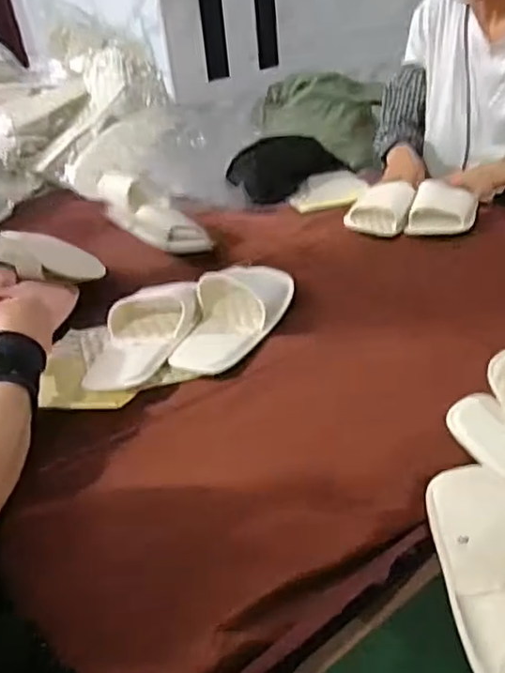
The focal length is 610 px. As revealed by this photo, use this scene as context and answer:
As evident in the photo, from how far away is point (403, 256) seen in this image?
1.033m

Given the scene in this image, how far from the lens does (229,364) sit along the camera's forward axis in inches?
29.10

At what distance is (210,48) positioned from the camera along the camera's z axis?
250.4 cm

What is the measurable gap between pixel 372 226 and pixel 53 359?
1.862 ft

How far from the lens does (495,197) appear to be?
1.212 meters

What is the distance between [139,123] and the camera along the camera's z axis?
52.27 inches

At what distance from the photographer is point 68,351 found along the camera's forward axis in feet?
2.620

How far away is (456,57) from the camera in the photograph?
1273 mm

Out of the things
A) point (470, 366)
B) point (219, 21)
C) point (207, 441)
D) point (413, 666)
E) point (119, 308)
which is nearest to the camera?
point (413, 666)

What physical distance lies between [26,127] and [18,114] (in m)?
0.036

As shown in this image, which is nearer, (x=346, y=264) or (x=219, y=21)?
(x=346, y=264)

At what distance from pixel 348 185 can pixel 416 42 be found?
326mm

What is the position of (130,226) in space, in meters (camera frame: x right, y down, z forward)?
(-0.202, -0.173, 1.067)

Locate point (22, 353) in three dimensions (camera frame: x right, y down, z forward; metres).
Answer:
(-0.239, 0.022, 0.655)

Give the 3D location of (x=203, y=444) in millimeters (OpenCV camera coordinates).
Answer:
(-50, 113, 617)

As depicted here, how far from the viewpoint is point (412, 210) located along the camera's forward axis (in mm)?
1055

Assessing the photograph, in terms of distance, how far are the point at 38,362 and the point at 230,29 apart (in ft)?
7.208

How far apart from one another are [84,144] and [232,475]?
1.005 metres

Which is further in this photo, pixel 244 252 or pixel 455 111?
pixel 455 111

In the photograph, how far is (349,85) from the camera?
2611mm

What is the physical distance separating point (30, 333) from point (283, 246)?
51.6 cm

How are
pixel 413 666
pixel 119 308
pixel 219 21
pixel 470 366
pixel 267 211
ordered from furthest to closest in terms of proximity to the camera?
1. pixel 219 21
2. pixel 267 211
3. pixel 119 308
4. pixel 470 366
5. pixel 413 666

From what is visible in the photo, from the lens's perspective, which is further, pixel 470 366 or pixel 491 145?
pixel 491 145
